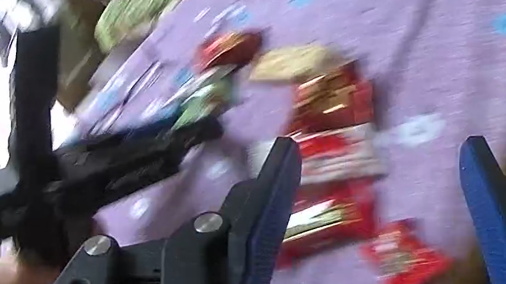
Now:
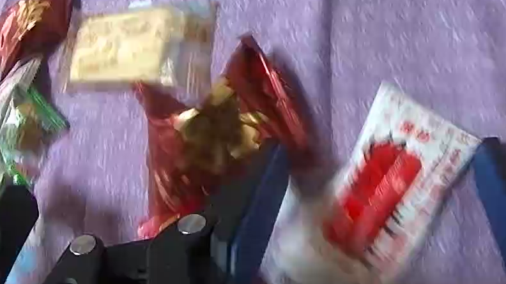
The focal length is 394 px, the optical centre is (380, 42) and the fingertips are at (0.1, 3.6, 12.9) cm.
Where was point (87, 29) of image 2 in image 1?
[268, 56]
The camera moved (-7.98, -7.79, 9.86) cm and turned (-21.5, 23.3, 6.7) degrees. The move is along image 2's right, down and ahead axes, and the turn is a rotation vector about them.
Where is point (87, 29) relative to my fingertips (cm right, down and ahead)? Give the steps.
In image 1: (268, 56)
Lens distortion: noticeable, but triangulation still works here
Corrected for the turn = (268, 56) rotated by (21.5, -23.3, -6.7) degrees = (36, -86)
Shift in y = -86 - 29 = -115 px
Pixels from centre = -86 - 42 = -128 px
Depth = (focal length * move down - pixels from centre * move ahead) / shift = (394 * (-7.79) - (-128) * 9.86) / (-115) = (-3069.26 - (-1262.08)) / (-115) = -1807.18 / (-115) = 15.7 cm
Right of the camera ~ -14.7 cm
Down from the camera ~ -0.7 cm
Offset = (right, down, depth) - fingertips = (-14.7, -0.7, 15.7) - (0.1, 3.6, 12.9) = (-14.8, -4.3, 2.8) cm
If I closed now, would that point be between the fingertips? no
